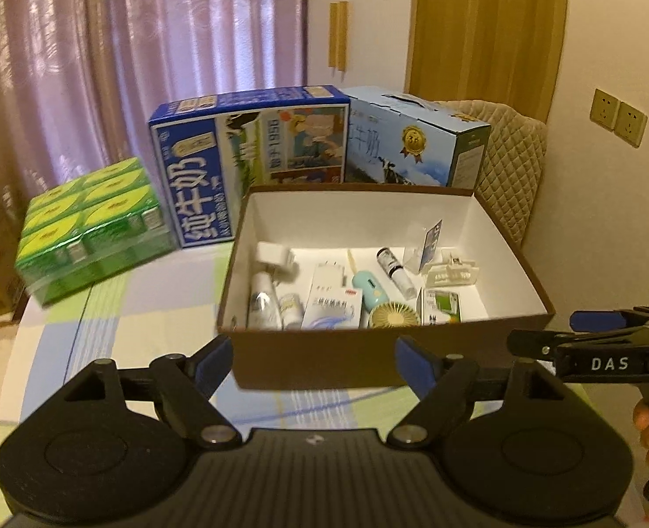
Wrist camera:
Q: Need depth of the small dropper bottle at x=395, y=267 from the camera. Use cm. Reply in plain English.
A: Seen from the camera, the small dropper bottle at x=395, y=267 lies at a depth of 43.1 cm.
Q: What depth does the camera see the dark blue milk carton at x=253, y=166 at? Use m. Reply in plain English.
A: The dark blue milk carton at x=253, y=166 is at a depth of 0.416 m.
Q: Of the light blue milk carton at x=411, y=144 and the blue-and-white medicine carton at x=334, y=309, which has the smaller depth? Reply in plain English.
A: Between the light blue milk carton at x=411, y=144 and the blue-and-white medicine carton at x=334, y=309, the one more in the foreground is the blue-and-white medicine carton.
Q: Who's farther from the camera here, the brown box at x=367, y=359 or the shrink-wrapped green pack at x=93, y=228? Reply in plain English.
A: When the brown box at x=367, y=359 and the shrink-wrapped green pack at x=93, y=228 are compared by camera distance, the farther is the shrink-wrapped green pack.
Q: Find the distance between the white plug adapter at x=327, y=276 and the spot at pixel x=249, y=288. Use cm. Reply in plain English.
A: As the crow flies, the white plug adapter at x=327, y=276 to the spot at pixel x=249, y=288 is 9.8 cm.
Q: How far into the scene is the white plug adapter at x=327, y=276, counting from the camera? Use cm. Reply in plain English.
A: Seen from the camera, the white plug adapter at x=327, y=276 lies at a depth of 40.9 cm.
